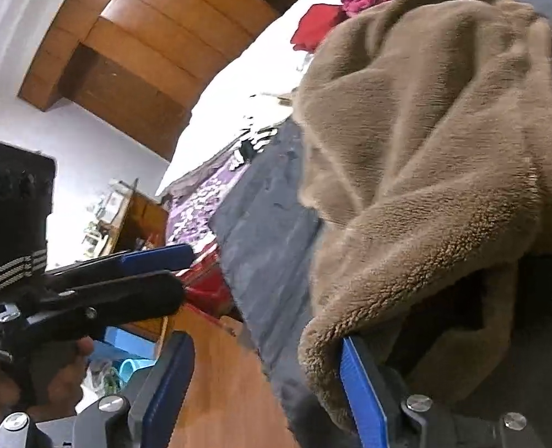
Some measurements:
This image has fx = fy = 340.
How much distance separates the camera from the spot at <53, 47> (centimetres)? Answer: The spot at <53, 47> sits about 274.3 centimetres away.
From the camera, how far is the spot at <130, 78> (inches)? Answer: It's 131.9 inches away.
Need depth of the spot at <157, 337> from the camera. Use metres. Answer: Its depth is about 2.314 metres.
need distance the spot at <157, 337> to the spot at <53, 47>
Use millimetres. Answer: It comes to 3239 millimetres.
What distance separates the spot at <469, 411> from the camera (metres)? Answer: 0.153 metres, roughly.
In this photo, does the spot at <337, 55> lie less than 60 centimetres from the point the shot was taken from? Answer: yes
